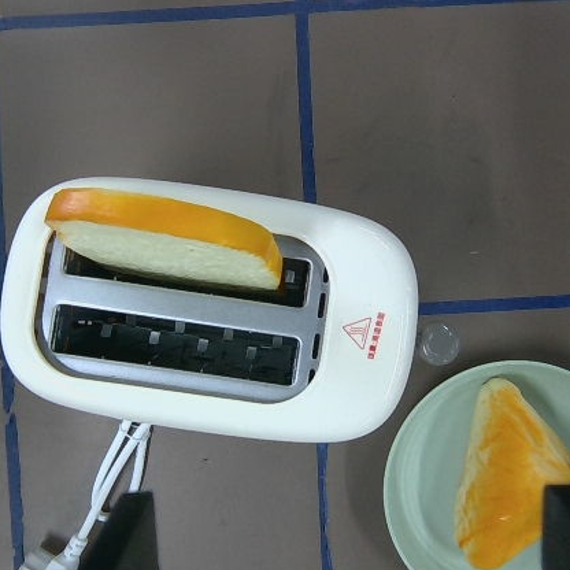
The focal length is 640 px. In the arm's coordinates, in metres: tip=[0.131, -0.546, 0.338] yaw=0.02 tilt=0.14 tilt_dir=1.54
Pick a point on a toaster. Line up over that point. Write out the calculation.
Toaster: at (302, 361)
Where the gripper would land: (319, 391)
Offset right in the picture: about -0.009 m
Offset up in the picture: about 0.015 m
Picture right, in the arm's axes = (cos(yaw), sin(yaw)) = (cos(0.02), sin(0.02)) = (1.000, 0.020)
Picture up, in the arm's axes = (-sin(yaw), cos(yaw)) = (-0.020, 1.000)
Move = offset right * picture right + offset up * picture up = -0.009 * (1.000, 0.020) + 0.015 * (-0.020, 1.000) = (-0.009, 0.015) m
New position = tip + move = (0.131, -0.546) + (-0.009, 0.015) = (0.122, -0.531) m
Distance to move = sqrt((-0.009)^2 + 0.015^2) = 0.017 m
Already lined up (within 0.02 m)? 0.017 < 0.02, so yes
